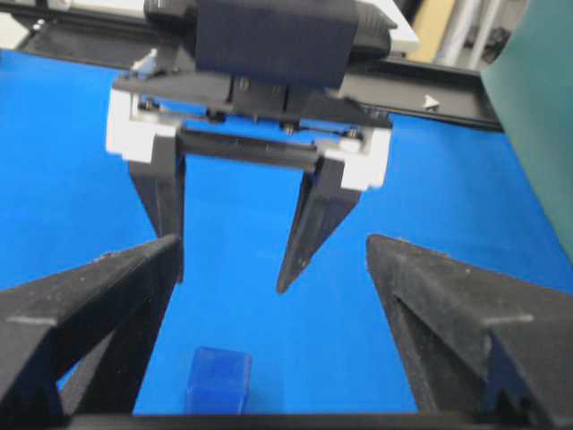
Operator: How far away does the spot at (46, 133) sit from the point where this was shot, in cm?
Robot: It's 61.5 centimetres away.
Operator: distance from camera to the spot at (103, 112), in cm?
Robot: It's about 67.3 centimetres away.
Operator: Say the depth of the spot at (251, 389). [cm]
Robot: The camera is 44.3 centimetres from the spot at (251, 389).
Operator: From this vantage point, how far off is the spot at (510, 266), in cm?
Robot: 60.7 centimetres, roughly.
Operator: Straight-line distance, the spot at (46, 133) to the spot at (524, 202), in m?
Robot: Looks like 0.547 metres.
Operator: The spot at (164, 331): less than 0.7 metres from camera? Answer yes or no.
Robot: Yes
